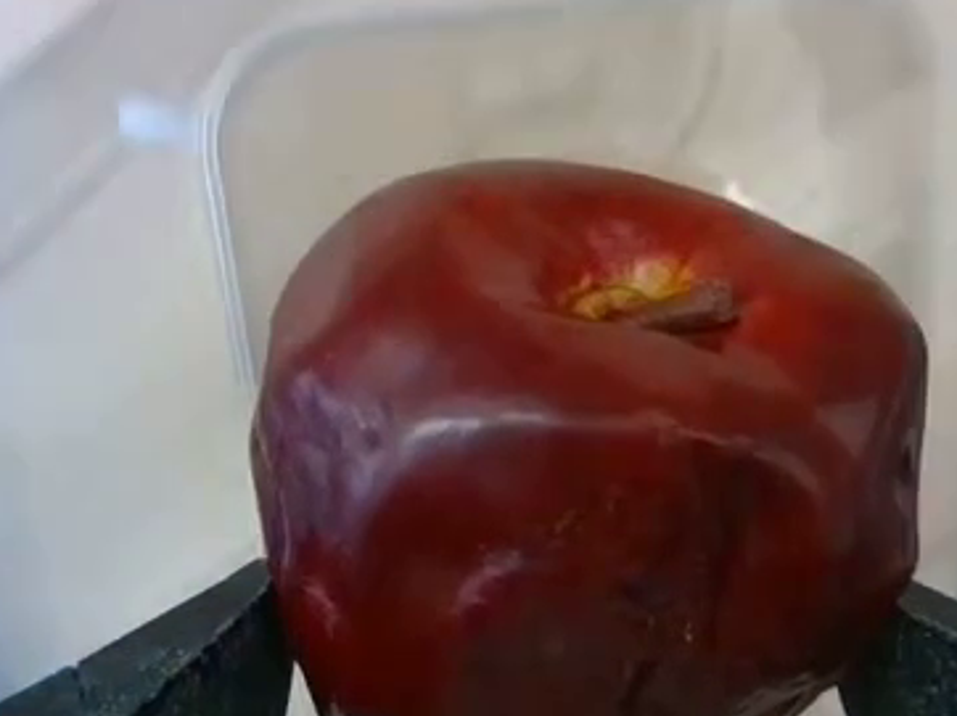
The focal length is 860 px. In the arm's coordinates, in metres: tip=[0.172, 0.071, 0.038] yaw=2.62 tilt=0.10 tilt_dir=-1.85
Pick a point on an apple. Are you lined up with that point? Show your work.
Apple: at (590, 503)
Spot straight below the gripper: (565, 595)
Error right in the image ≈ 0.000 m
Error up in the image ≈ 0.022 m
Image right, in the arm's axes = (cos(yaw), sin(yaw)) = (cos(2.62), sin(2.62)) = (-0.867, 0.498)
Image up, in the arm's axes = (-sin(yaw), cos(yaw)) = (-0.498, -0.867)
Move = error right * image right + error up * image up = 0.000 * (-0.867, 0.498) + 0.022 * (-0.498, -0.867) = (-0.011, -0.019) m
New position = tip + move = (0.172, 0.071) + (-0.011, -0.019) = (0.161, 0.052) m
Length of the move = sqrt((-0.011)^2 + (-0.019)^2) = 0.022 m
Lined up (within 0.02 m)? 0.022 >= 0.02, so no
